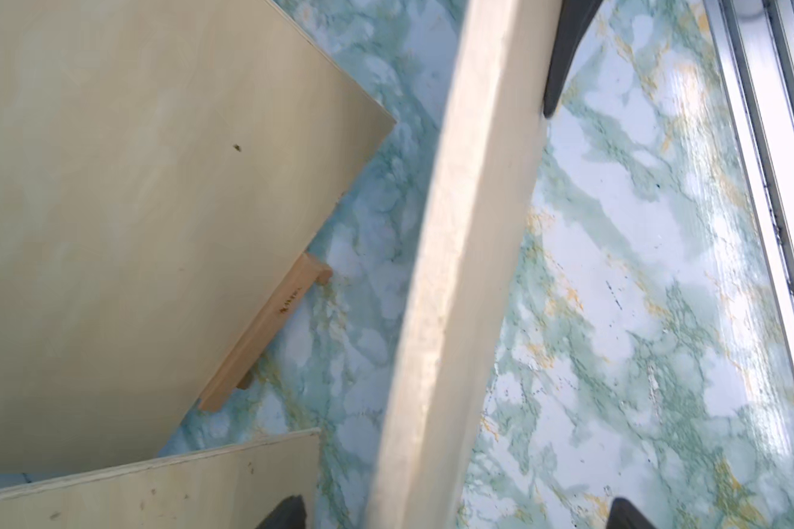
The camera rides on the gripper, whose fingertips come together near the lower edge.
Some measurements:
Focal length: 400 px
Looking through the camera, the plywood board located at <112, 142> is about 27.7 centimeters away.
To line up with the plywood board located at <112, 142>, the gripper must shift left.
